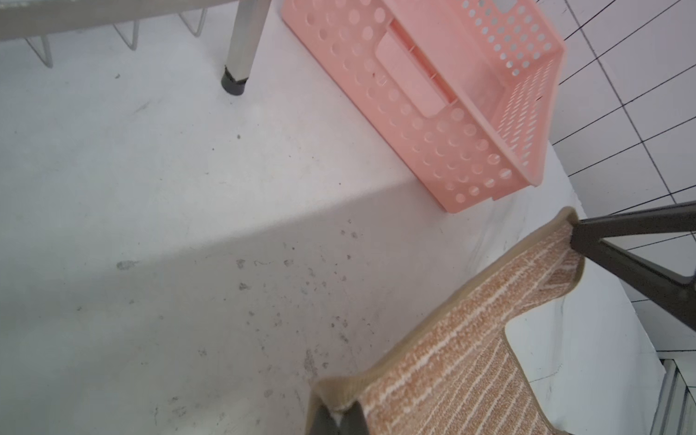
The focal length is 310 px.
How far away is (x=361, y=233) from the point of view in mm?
239

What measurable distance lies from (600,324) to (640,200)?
0.690 feet

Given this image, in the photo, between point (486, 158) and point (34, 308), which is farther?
point (486, 158)

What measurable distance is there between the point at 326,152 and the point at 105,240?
0.157 metres

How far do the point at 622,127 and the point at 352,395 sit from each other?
0.613m

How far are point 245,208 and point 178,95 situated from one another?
0.078m

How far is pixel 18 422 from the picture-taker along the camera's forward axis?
10.4 cm

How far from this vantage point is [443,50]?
41.6cm

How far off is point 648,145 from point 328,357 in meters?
0.568

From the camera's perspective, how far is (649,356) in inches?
19.26

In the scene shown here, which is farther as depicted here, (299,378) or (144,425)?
(299,378)

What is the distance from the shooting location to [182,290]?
153 mm

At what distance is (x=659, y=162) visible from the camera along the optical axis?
494mm

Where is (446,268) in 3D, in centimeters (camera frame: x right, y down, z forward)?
(8.6, 4.4, 28.4)

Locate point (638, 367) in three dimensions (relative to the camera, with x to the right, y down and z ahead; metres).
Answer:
(0.398, 0.195, 0.453)

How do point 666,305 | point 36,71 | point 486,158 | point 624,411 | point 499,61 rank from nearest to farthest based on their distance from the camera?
point 36,71 < point 666,305 < point 486,158 < point 624,411 < point 499,61

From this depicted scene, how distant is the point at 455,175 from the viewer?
28.1cm

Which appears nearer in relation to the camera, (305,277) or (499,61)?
(305,277)

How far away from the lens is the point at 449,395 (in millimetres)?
228

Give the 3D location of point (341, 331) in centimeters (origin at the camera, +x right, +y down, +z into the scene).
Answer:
(-0.5, 7.0, 20.0)

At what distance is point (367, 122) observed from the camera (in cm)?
28.9

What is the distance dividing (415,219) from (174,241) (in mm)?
195

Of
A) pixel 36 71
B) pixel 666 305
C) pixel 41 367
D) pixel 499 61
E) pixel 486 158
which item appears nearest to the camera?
pixel 41 367
